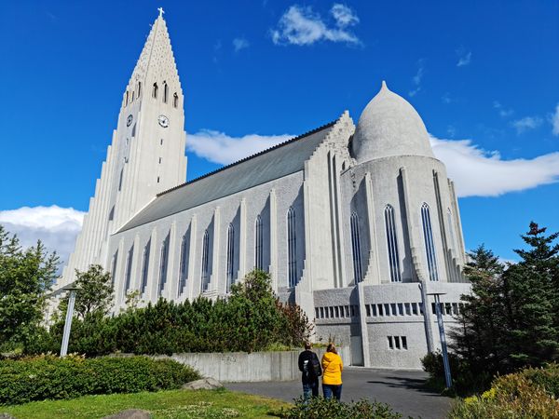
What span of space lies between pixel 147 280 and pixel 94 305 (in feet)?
26.5

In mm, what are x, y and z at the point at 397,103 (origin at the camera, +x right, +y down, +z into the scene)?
(11943, -10715, 39688)

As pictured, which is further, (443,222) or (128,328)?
(443,222)

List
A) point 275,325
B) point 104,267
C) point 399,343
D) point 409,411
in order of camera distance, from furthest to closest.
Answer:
1. point 104,267
2. point 399,343
3. point 275,325
4. point 409,411

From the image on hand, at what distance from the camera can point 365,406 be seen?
8070 mm

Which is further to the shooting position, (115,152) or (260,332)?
(115,152)

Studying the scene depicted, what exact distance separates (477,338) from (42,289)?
19.0 meters

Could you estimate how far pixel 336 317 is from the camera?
30297 millimetres

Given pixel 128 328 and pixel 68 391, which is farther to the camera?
pixel 128 328

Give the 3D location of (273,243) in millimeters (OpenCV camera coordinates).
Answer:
(-549, 3085, 35531)

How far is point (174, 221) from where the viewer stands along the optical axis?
158 feet

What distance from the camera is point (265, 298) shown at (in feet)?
85.5

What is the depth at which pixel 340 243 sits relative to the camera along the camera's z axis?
35281 mm

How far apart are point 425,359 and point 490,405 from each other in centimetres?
1234

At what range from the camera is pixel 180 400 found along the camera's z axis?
11.6 m

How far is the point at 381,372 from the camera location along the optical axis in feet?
76.3

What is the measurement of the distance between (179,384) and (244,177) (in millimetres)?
32327

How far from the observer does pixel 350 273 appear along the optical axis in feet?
114

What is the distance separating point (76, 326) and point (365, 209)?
944 inches

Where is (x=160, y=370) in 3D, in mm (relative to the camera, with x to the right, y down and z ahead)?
(-4336, 5867, 14297)

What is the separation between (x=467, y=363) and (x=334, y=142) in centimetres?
2707

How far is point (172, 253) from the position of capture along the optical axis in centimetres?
4672

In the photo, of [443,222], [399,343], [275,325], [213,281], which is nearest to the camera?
[275,325]
